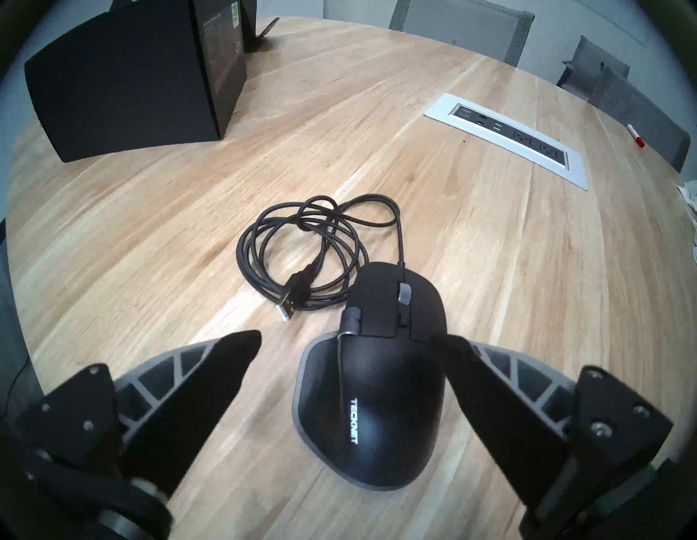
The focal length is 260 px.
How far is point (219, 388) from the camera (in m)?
0.08
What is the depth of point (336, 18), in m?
2.20
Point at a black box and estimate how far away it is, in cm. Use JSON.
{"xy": [153, 72], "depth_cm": 20.7}
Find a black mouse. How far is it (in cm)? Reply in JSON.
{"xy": [371, 379], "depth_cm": 11.3}
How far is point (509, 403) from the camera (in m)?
0.06
